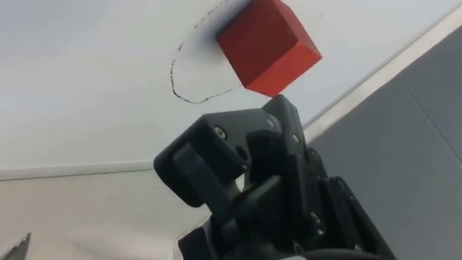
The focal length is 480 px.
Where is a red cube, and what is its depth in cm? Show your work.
Pixel: (268, 49)
Opposite edges: (239, 13), (294, 80)
Size in pixels = sqrt((294 - 239)^2 + (80 - 13)^2) = 87 px
Actual size: about 6.6 cm
Distance = focal length * actual size / size in pixels = 480 * 6.6 / 87 = 36.4 cm
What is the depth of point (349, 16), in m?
0.44
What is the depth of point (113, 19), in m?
0.30
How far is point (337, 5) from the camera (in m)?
0.41
